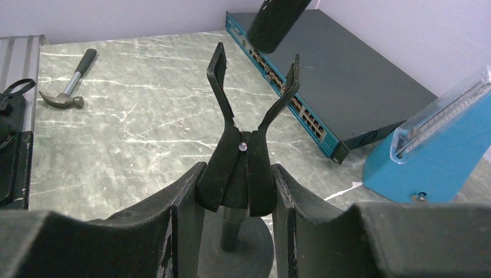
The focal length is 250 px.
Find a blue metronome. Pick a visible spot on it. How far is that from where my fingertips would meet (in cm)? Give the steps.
Where the fingertips would meet: pixel (240, 169), depth ≈ 14.9 cm
Blue metronome: pixel (435, 156), depth ≈ 31.0 cm
Forward = object depth - fingertip depth = 31.0 - 14.9 = 16.1 cm
Right of the fingertips ≈ 23.6 cm
Down from the fingertips ≈ 0.5 cm
Straight-line distance = √(forward² + right² + down²) = √(16.1² + 23.6² + 0.5²) = 28.6 cm
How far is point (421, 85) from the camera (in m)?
0.521
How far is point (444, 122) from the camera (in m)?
0.292
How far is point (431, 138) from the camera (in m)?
0.305
